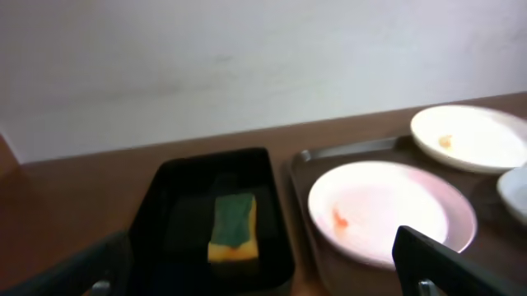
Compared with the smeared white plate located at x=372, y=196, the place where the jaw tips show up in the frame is lower.
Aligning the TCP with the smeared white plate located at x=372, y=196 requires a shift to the right.
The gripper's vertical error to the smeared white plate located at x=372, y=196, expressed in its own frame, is 16 centimetres down.
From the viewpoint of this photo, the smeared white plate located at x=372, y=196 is 38 centimetres away.
